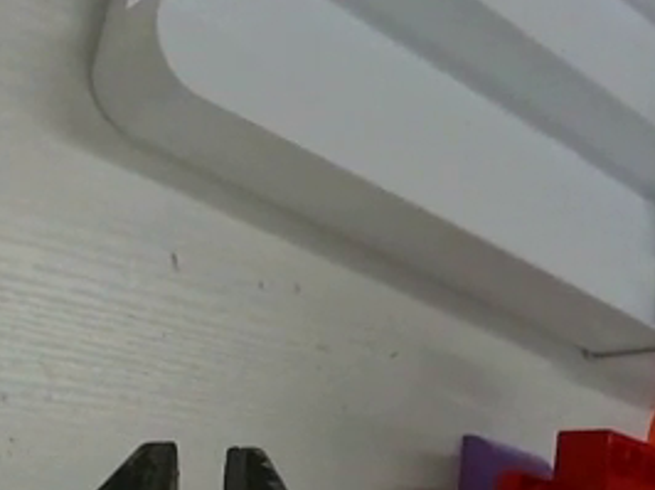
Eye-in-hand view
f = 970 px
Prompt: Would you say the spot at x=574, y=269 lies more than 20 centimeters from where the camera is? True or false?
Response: true

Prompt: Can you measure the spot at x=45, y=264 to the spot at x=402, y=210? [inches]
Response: approximately 4.1 inches

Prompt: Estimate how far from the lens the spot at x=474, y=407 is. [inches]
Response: approximately 13.2 inches

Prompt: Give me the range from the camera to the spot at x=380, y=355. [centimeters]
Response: approximately 31.2 centimeters

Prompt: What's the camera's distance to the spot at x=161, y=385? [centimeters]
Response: approximately 25.9 centimeters

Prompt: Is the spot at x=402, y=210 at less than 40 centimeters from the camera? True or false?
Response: true

